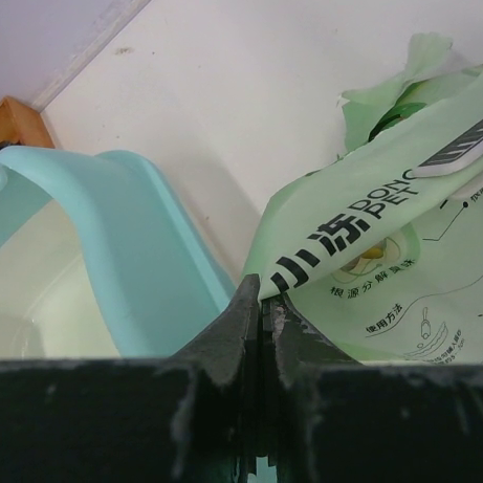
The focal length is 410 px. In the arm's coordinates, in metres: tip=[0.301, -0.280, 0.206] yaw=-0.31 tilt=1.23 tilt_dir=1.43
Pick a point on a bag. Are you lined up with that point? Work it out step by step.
Bag: at (458, 265)
Going straight down, the gripper lands at: (369, 323)
Gap right in the image ≈ 0.066 m
Gap up in the image ≈ 0.006 m
Image right, in the arm's axes = (cos(yaw), sin(yaw)) = (cos(-0.31), sin(-0.31)) = (0.952, -0.305)
Image up, in the arm's axes = (-sin(yaw), cos(yaw)) = (0.305, 0.952)
Move = gap right × image right + gap up × image up = 0.066 × (0.952, -0.305) + 0.006 × (0.305, 0.952) = (0.065, -0.014) m
Target = tip + move = (0.301, -0.280) + (0.065, -0.014) = (0.366, -0.294) m
Length of the move = √(0.065² + (-0.014)²) = 0.066 m
Lined up (within 0.02 m)? 0.066 ≥ 0.02, so no
